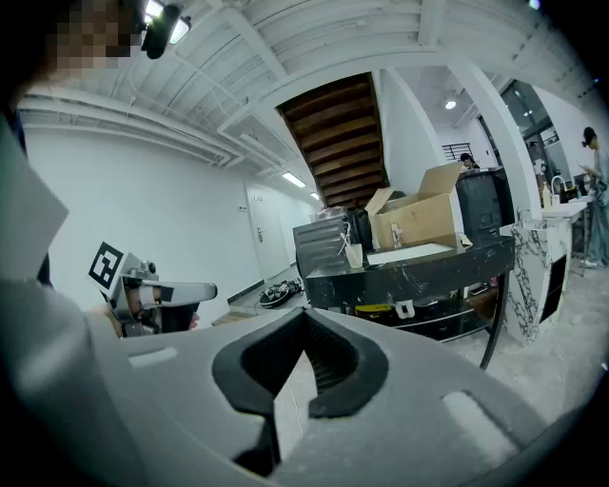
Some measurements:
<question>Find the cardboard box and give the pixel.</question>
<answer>419,221</answer>
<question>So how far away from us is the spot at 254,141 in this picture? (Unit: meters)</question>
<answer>1.81 meters</answer>
